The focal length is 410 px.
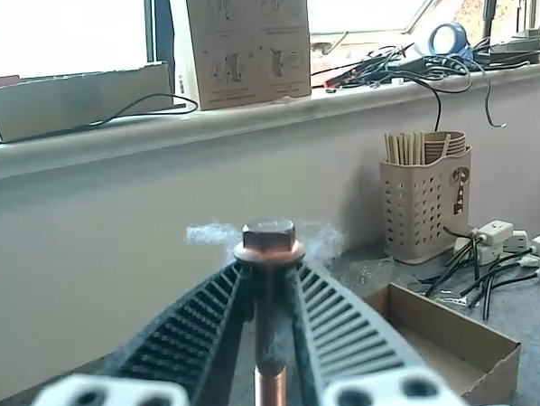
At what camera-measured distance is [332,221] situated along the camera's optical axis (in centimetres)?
67.0

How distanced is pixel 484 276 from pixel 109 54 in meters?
0.786

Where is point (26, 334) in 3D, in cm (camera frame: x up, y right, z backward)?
(-14.3, -26.7, -45.2)

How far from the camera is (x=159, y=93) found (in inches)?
18.86

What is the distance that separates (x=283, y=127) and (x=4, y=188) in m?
0.346

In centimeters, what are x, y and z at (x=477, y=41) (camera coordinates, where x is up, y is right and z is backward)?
(37.2, 47.7, -92.9)

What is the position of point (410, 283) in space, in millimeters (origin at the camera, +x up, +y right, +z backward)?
(-114, 198, -573)

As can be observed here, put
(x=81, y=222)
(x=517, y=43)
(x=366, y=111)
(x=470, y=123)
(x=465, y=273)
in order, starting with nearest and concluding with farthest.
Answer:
(x=81, y=222) → (x=465, y=273) → (x=366, y=111) → (x=470, y=123) → (x=517, y=43)

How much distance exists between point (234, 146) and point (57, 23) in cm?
50.0

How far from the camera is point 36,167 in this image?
1.370 ft

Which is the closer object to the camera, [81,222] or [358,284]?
[81,222]

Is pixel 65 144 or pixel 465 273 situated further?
pixel 465 273

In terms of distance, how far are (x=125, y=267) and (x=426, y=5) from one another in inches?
56.60

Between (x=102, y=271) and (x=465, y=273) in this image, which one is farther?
(x=465, y=273)

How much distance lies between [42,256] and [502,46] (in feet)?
3.143

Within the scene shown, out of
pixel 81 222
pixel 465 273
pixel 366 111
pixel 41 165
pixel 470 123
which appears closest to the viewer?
pixel 41 165

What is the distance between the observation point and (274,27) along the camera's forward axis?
0.583 m

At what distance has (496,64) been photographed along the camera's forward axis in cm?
83.8

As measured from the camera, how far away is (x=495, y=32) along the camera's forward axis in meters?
1.075

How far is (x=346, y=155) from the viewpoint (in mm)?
659

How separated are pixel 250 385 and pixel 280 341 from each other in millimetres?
340

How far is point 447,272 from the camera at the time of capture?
565 millimetres

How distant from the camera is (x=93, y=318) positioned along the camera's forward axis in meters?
0.488
